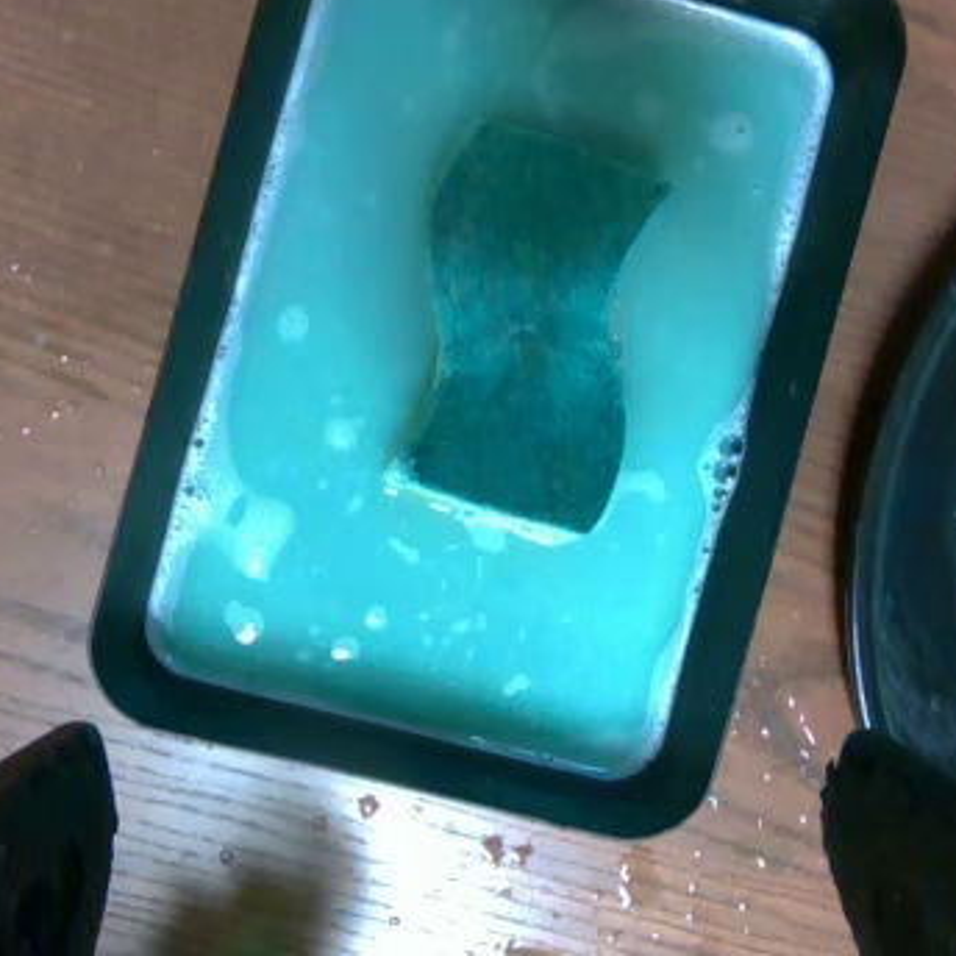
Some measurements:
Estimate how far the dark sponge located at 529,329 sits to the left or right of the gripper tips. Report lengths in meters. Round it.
0.02 m right.
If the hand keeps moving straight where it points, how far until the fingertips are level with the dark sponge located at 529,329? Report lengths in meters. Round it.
0.21 m.
